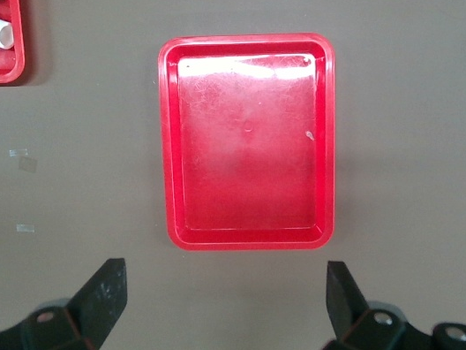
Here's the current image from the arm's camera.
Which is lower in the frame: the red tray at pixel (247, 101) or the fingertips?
the fingertips
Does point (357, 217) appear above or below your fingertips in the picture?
above
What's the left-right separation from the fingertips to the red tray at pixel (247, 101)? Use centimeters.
right: 0.6cm
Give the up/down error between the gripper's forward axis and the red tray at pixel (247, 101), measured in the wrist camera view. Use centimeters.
up: 8.4cm
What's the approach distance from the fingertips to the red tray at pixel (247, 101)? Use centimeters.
~39.3cm
